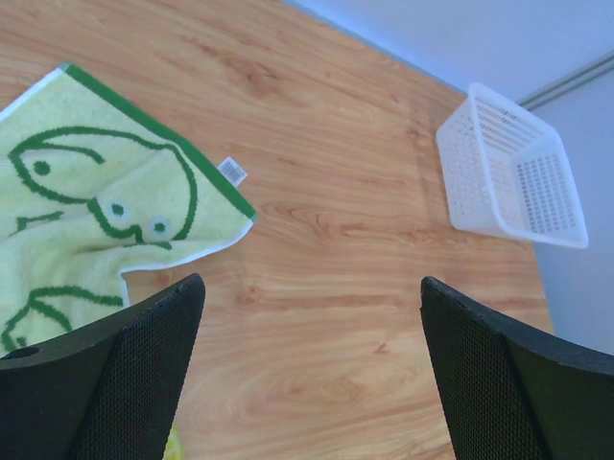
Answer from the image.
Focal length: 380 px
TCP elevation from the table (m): 0.240
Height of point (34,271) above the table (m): 0.015
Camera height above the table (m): 0.361
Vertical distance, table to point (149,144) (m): 0.000
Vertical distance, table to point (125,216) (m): 0.019
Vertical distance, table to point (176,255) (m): 0.032
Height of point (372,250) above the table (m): 0.000
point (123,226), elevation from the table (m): 0.022
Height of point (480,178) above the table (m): 0.089
